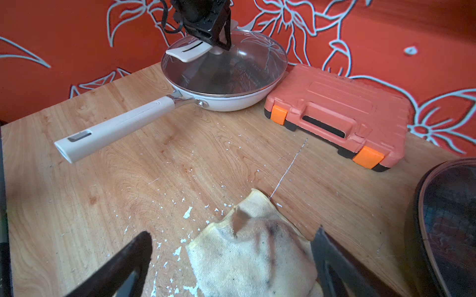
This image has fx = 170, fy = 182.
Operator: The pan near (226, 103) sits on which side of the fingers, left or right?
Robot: Left
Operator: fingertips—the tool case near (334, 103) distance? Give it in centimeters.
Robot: Around 37.5 cm
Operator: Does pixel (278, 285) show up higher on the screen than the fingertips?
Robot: Nope
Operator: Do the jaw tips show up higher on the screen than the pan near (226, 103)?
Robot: Nope
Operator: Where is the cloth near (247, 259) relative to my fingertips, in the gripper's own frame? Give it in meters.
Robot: Right: 0.019 m, down: 0.148 m and forward: 0.078 m
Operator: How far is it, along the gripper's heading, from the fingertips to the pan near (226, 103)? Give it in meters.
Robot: Around 0.285 m
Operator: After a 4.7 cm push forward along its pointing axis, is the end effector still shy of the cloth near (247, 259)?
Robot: Yep
